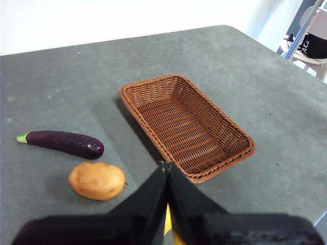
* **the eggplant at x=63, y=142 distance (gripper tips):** 374 mm.
